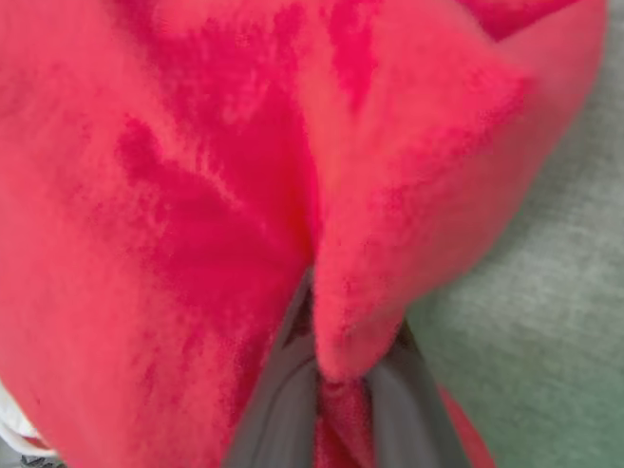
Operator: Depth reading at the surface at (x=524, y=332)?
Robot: Somewhere near 8.7 cm.
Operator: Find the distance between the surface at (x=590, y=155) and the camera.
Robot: Looks like 7.9 cm.
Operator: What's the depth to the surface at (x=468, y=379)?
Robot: I'd estimate 9.4 cm.
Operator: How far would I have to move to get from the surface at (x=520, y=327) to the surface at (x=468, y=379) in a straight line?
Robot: approx 1.6 cm
